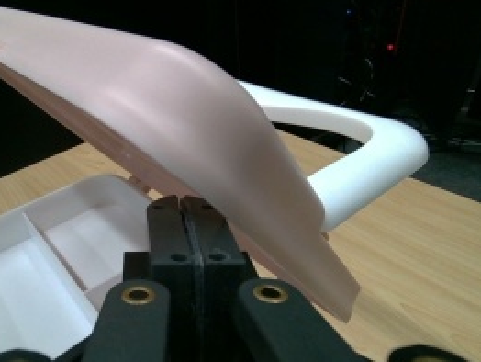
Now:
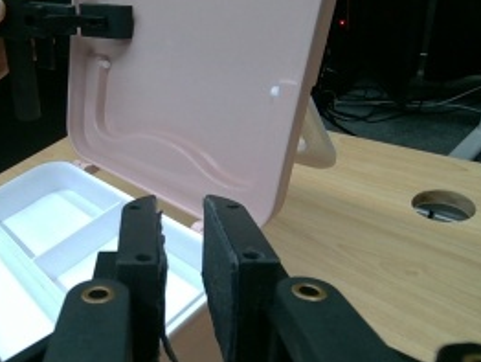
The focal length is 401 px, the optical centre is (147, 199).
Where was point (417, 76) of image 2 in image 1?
[461, 112]
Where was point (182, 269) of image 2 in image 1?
hidden
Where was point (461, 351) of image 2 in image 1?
on the gripper
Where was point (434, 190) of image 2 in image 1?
out of view
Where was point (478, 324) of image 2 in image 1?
out of view
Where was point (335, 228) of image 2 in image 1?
[397, 284]
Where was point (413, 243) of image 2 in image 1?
out of view
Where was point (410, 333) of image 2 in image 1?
out of view
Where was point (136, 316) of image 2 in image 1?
on the gripper
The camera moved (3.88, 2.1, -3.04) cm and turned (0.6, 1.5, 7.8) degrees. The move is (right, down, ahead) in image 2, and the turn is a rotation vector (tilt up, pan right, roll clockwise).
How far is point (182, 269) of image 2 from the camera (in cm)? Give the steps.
Same point in image 1: hidden, so can't triangulate
Estimated depth ≈ 24.4 cm
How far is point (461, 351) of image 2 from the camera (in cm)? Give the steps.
Same point in image 1: it moves with the camera, so can't triangulate
Estimated depth ≈ 5.6 cm
